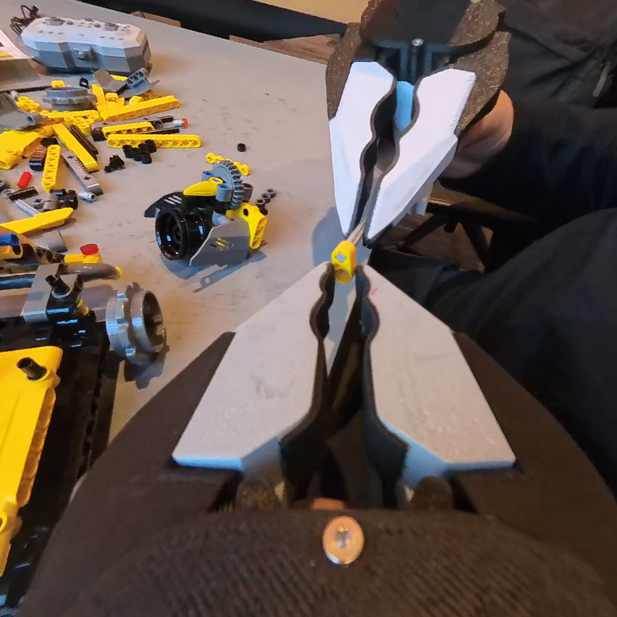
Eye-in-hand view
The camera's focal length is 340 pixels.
Seen from the camera, point column 165, row 204 lies further off than point column 290, row 340 by about 13.5 cm.
Seen from the camera, point column 342, row 308 lies further off than point column 349, row 128 by about 5.1 cm.
Seen from the camera, point column 176, row 33 lies further off than point column 521, row 293 by about 30.2 cm.
The 3D distance between point column 176, row 33 and point column 521, row 293 comes to 56.2 cm.
The scene depth at point column 104, row 412 is 17.2 cm.
The actual distance between point column 342, row 308 and point column 349, row 128 is close to 10.1 cm.
